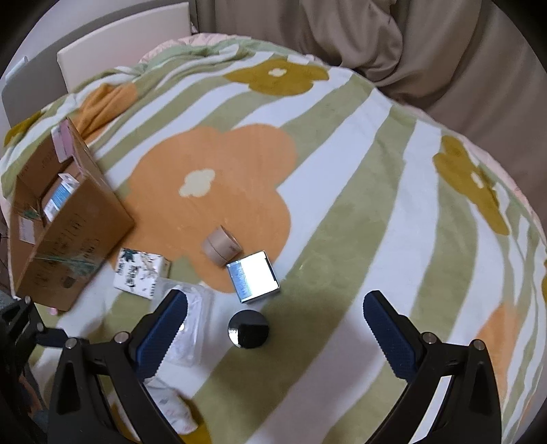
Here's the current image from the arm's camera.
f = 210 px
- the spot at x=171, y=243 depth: 21.9 cm
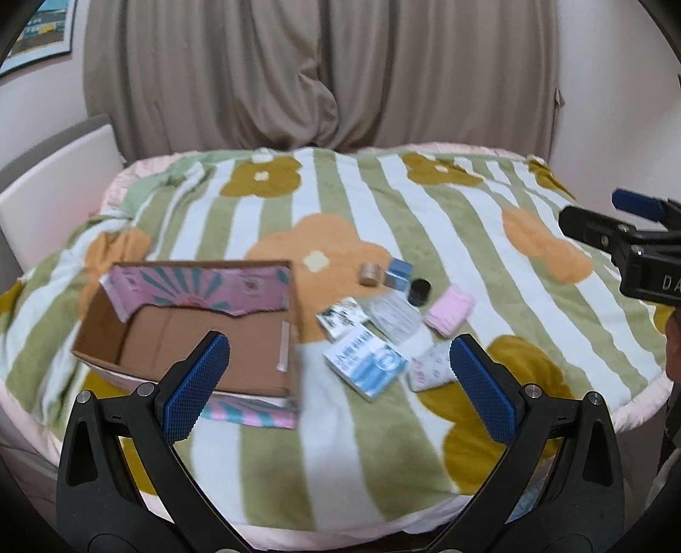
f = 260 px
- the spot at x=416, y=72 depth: 82.7 cm
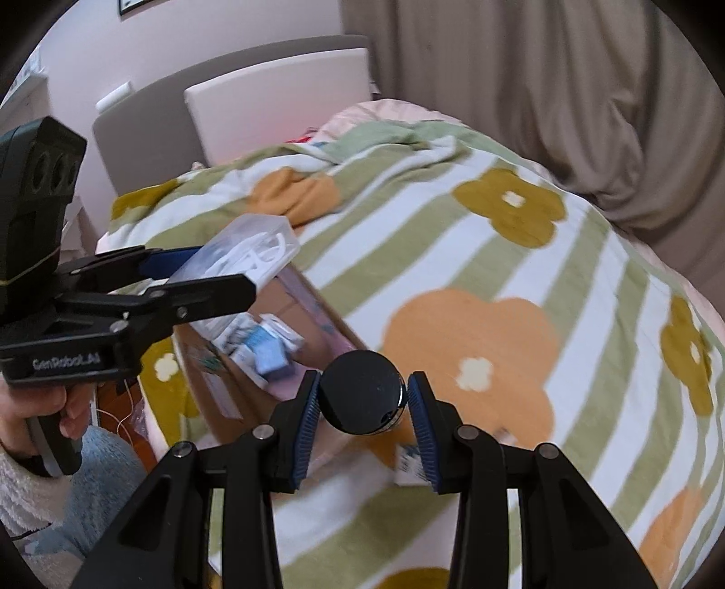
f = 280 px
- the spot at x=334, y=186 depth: 52.6 cm
